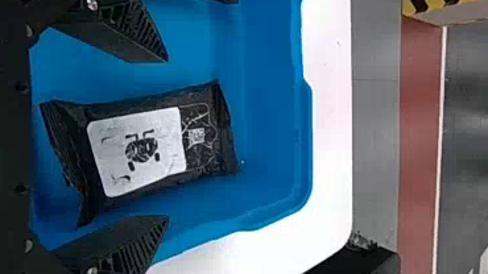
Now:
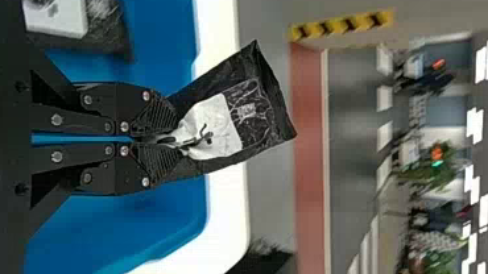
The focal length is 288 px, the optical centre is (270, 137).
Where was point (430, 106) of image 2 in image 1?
out of view
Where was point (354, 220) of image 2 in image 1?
[471, 229]
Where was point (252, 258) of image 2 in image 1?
[349, 250]
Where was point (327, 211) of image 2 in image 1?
[438, 213]
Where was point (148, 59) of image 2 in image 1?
[250, 5]
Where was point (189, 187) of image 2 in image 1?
[292, 154]
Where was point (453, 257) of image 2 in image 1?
out of view
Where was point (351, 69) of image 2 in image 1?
[481, 48]
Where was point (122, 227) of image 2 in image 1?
[215, 190]
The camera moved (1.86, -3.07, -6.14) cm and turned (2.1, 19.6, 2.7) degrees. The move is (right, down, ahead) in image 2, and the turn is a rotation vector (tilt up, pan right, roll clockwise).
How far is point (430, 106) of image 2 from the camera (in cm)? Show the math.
In image 1: out of view, so can't triangulate
Estimated depth ≈ 1171.6 cm
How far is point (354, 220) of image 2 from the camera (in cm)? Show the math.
In image 1: (471, 229)
Lens distortion: small
Without the rotation = (471, 229) rotated by (-2.1, -19.6, -2.7) degrees = (354, 220)
Shift in x = 354 − 354 = 0 px, too small to triangulate
Estimated depth ≈ 458.3 cm
